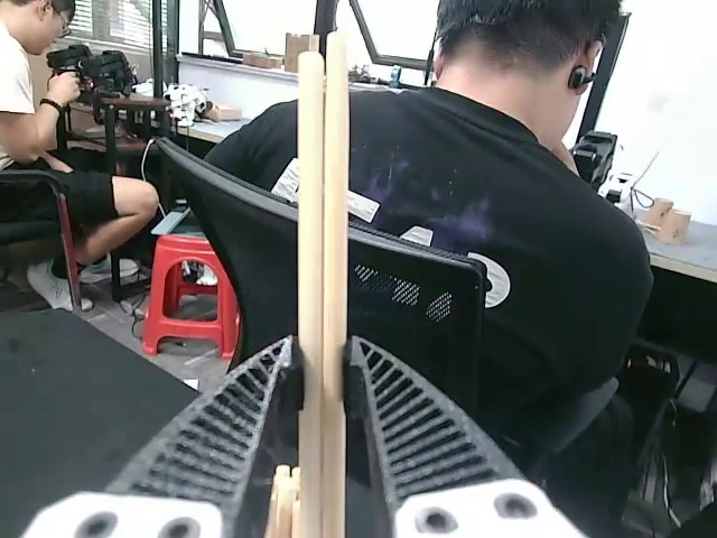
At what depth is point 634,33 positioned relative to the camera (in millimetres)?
1493

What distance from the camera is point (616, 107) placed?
156.3 centimetres

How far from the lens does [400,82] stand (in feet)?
6.36

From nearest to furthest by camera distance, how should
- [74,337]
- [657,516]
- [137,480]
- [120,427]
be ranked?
[137,480] < [120,427] < [74,337] < [657,516]

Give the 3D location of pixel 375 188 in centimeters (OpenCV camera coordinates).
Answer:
(2.2, -6.8, 47.1)

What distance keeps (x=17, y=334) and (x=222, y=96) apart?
2024 millimetres

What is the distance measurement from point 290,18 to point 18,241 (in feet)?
4.51

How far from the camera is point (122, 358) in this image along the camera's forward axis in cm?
48.8

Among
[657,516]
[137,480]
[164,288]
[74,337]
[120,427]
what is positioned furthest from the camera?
[164,288]

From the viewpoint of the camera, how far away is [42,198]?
4.824 ft

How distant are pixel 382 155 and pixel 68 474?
1.181 feet

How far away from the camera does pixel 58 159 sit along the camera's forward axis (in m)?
1.66

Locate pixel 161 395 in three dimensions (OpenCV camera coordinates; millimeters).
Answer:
(-167, 117, 448)

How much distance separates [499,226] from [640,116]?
4.538ft

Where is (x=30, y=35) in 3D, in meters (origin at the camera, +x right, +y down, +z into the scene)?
(-0.908, -0.640, 1.434)

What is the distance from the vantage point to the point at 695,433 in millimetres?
1330

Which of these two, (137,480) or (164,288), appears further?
(164,288)

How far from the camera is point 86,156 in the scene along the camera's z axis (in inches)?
67.28

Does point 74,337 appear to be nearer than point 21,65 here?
Yes

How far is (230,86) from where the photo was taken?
7.530ft

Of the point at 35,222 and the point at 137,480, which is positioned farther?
the point at 35,222

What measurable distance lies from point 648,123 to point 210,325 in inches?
56.92

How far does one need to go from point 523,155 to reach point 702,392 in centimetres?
119.5
